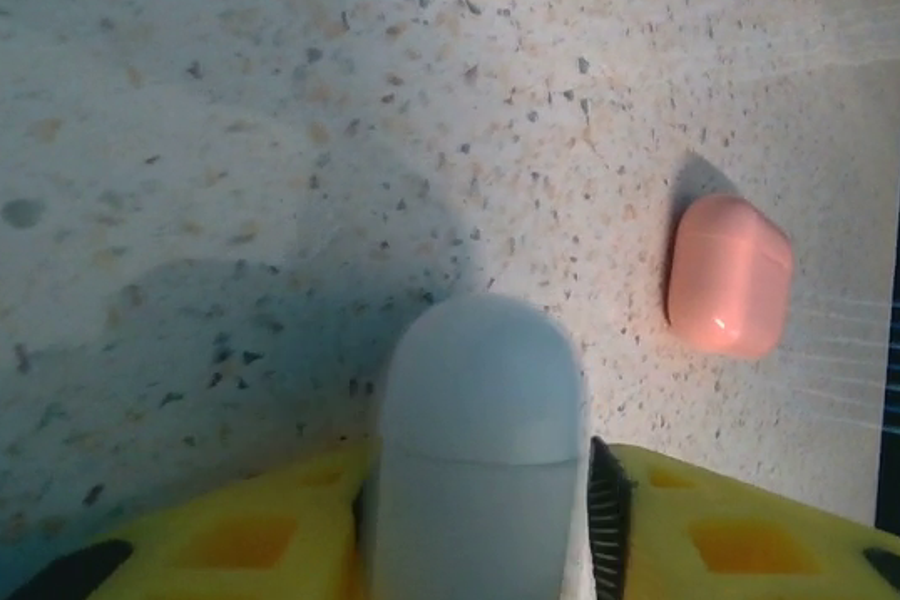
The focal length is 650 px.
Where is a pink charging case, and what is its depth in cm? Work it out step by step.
Location: (730, 273)
Endpoints: (720, 352), (741, 200)
Size in the image = √((741 − 720)² + (352 − 200)²) = 153 px
True size ≈ 4.2 cm
Depth = focal length × true size / size in the image = 650 × 4.2 / 153 = 17.8 cm
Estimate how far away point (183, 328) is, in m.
0.078
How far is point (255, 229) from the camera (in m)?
0.084
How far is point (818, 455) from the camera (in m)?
0.347
